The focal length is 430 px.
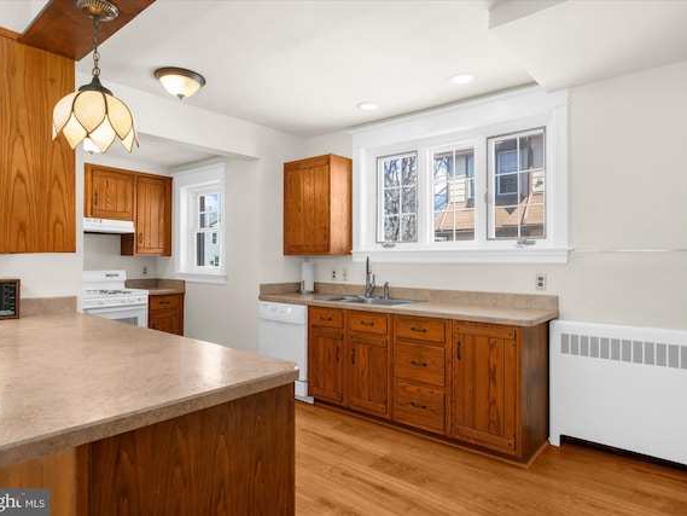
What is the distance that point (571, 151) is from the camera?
2.87m

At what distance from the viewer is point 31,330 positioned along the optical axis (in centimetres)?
192

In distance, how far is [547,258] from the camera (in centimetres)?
294

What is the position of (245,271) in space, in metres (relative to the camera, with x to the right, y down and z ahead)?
(-0.96, 0.13, 4.31)

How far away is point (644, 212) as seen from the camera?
8.50 feet

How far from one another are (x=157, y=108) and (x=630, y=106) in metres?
3.33

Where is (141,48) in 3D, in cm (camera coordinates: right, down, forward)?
(-122, -126, 265)

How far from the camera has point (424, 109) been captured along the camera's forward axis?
3.59m

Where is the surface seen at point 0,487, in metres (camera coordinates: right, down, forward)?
(-0.85, 0.57, 1.10)

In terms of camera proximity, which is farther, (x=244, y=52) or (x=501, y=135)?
(x=501, y=135)

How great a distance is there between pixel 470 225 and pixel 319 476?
2.14 meters

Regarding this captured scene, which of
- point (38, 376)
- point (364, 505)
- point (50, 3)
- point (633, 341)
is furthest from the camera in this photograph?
point (633, 341)

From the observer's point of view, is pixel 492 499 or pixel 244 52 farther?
pixel 244 52

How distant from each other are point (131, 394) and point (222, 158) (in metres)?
4.21

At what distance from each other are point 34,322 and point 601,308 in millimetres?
3222

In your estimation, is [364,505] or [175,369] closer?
[175,369]

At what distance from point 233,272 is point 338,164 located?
1549 mm

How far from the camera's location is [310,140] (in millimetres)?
4524

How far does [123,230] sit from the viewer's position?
16.5ft

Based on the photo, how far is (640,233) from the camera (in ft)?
8.54

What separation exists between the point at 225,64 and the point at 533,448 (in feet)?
10.3

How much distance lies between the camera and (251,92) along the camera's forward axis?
10.9 feet

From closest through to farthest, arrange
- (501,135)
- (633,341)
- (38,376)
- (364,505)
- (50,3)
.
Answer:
(38,376)
(50,3)
(364,505)
(633,341)
(501,135)
